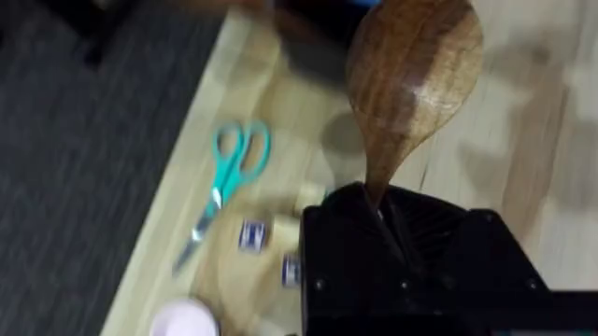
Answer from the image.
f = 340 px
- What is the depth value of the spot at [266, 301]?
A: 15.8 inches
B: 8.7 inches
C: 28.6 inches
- A
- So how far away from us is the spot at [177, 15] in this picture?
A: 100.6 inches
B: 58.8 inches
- B
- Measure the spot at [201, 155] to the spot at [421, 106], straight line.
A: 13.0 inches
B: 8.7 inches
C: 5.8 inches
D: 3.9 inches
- A
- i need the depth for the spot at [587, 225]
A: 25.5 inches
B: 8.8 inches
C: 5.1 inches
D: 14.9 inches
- D
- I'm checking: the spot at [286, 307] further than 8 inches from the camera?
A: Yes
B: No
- A
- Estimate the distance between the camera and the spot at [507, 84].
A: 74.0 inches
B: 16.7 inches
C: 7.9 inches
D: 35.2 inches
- B
